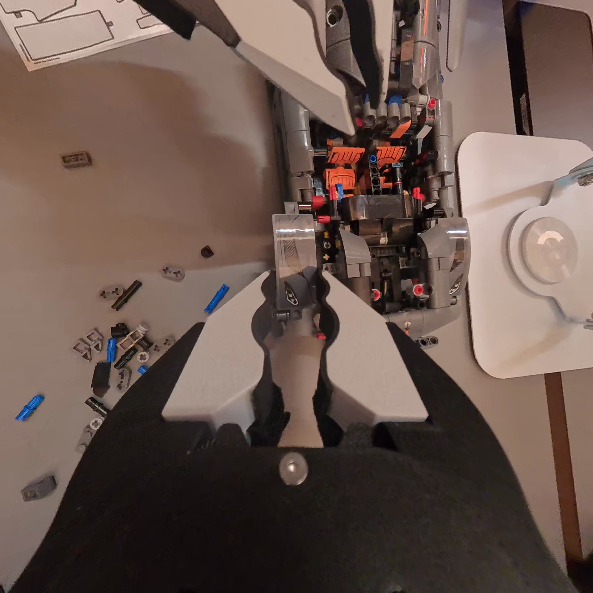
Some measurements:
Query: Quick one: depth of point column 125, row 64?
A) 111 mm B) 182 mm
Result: B)
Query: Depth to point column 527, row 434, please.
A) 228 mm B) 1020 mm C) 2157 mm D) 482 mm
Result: A)
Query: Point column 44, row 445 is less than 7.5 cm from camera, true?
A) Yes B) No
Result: B)
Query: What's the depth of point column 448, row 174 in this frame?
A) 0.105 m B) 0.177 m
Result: B)
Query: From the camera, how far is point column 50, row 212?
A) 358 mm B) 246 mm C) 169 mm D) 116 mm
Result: C)
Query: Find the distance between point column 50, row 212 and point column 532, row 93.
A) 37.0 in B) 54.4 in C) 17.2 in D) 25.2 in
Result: C)
